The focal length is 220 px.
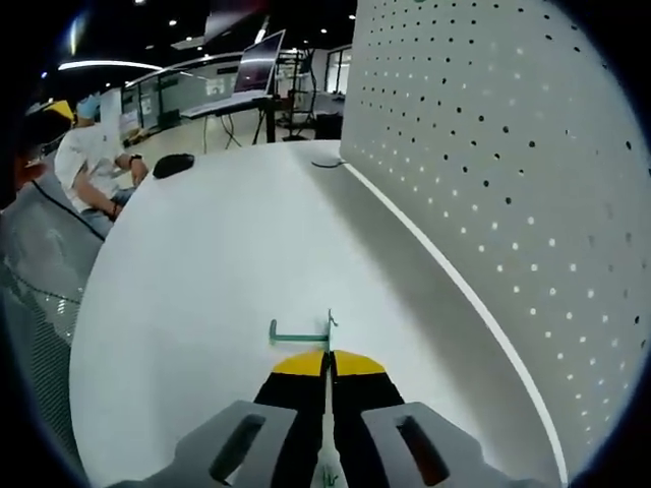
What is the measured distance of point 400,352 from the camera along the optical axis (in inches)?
5.45

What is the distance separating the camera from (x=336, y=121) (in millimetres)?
2174

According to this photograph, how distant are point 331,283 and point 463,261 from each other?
130 mm

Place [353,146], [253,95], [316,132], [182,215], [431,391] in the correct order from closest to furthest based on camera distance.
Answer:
[431,391] → [182,215] → [353,146] → [253,95] → [316,132]

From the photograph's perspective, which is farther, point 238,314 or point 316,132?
point 316,132

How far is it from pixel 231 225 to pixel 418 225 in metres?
0.216

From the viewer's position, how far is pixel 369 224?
0.814ft

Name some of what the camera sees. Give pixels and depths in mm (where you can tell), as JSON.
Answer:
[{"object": "pegboard", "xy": [509, 153]}, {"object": "seated person", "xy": [97, 163]}, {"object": "thin green hook", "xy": [302, 338], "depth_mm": 142}]

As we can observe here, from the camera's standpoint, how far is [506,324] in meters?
0.135

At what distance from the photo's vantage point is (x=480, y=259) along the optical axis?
16.0 centimetres

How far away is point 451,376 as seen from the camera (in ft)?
0.400

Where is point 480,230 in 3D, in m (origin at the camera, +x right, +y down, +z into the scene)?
(0.134, -0.019, 0.155)

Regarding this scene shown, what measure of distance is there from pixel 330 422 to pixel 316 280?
114 millimetres

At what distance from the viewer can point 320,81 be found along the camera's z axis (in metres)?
4.039

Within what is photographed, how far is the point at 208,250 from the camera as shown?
0.638 feet

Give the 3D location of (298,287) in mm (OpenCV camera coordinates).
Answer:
(-25, 29, 175)

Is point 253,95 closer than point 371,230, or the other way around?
point 371,230

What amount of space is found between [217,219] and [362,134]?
24.5cm
